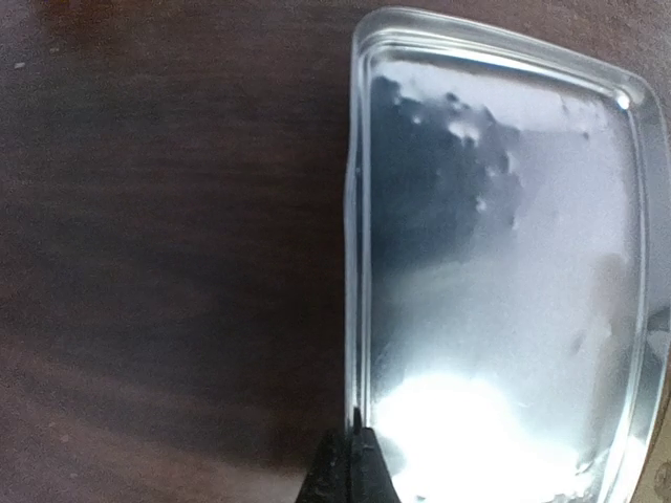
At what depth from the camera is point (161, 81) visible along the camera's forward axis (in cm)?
10.1

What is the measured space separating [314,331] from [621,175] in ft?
0.41

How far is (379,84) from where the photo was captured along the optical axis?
9.8 cm

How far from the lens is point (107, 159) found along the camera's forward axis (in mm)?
102

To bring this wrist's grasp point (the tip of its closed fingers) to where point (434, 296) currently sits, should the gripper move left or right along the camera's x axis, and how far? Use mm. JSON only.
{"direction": "right", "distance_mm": 25}

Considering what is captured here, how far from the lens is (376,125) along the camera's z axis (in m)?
0.10

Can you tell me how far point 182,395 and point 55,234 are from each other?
7.9 cm

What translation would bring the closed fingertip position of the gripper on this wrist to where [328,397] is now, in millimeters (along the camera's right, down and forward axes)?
(-6, -11, 11)

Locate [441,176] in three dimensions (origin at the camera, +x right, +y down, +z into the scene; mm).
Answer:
(29, -25, 98)

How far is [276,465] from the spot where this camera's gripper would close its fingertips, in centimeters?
3.1

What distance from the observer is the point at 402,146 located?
0.10 metres

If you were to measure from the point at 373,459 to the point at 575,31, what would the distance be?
0.539 ft

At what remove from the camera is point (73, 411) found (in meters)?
0.10

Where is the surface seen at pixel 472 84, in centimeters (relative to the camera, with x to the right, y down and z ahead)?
(4.1, -5.7, 9.8)

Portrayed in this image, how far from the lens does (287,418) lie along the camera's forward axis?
0.10 m

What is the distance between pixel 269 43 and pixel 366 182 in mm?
59

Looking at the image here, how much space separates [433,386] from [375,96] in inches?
3.48

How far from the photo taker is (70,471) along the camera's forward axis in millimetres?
106

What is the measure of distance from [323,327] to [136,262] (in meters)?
0.07

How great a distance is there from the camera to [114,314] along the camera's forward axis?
10.4 cm

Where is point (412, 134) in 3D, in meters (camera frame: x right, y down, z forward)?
(0.020, -0.037, 0.098)

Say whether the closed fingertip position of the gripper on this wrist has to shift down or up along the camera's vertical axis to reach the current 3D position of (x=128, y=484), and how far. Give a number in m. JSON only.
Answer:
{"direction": "down", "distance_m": 0.038}
